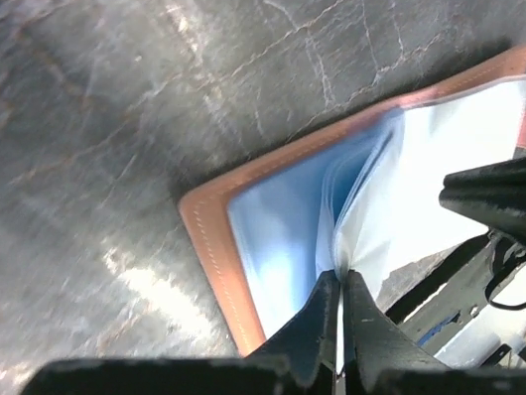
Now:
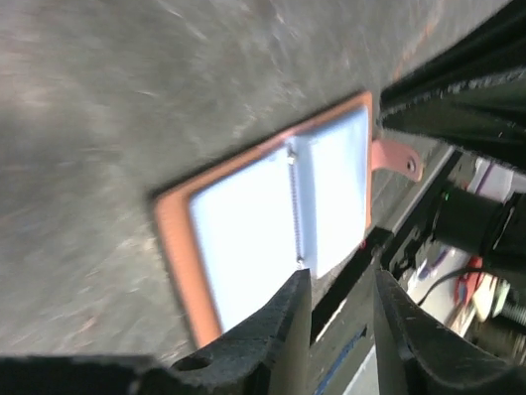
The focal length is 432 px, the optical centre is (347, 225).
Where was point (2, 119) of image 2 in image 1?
[69, 20]
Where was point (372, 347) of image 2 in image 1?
[458, 332]
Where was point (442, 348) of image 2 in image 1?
on the gripper
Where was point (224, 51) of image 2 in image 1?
out of view
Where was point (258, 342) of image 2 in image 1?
on the gripper
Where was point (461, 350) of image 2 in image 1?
on the gripper
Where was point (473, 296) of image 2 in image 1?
out of view
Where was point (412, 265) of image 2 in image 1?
out of view
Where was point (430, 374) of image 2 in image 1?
on the gripper
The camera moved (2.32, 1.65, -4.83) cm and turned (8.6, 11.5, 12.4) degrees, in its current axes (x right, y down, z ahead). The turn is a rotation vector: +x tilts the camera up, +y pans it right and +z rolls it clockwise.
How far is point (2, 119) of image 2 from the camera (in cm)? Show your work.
Same point in image 1: (69, 20)
Lens distortion: small
Without the rotation = (69, 20) rotated by (-8.6, -11.5, -12.4) degrees = (-91, 146)
Parallax in x = -91 - 2 = -93 px
Pixels from centre = -91 - 347 = -438 px
Depth = (focal length * move right - pixels from centre * move ahead) / parallax = (432 * 2.32 - (-438) * (-4.83)) / (-93) = (1002.24 - 2115.54) / (-93) = -1113.3 / (-93) = 12.0 cm
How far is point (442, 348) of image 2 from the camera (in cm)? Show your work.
Same point in image 1: it moves with the camera, so can't triangulate
Estimated depth: about 8.1 cm
